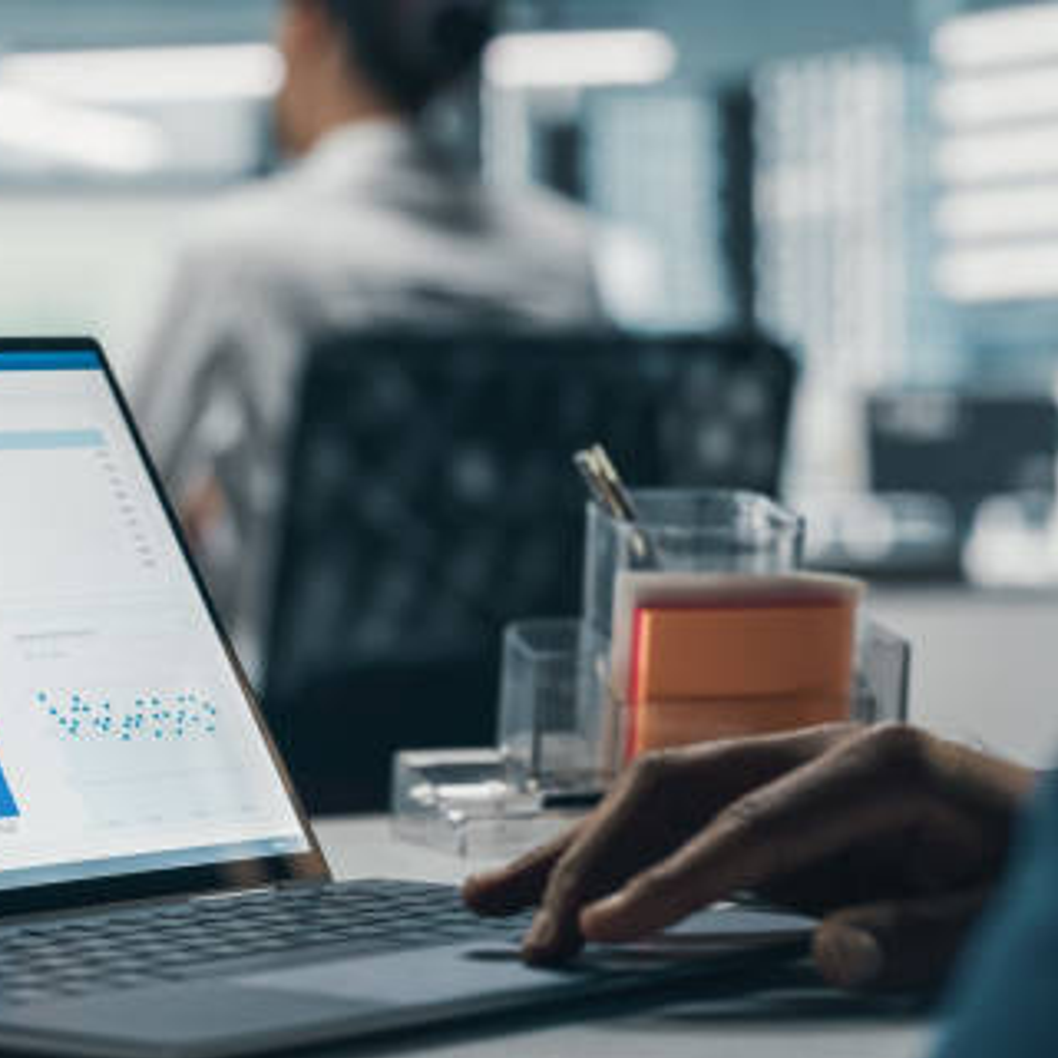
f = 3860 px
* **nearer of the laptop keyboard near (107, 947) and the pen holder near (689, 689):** the laptop keyboard
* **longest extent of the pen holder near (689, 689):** 0.170 meters
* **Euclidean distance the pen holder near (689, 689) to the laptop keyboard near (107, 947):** 0.300 meters
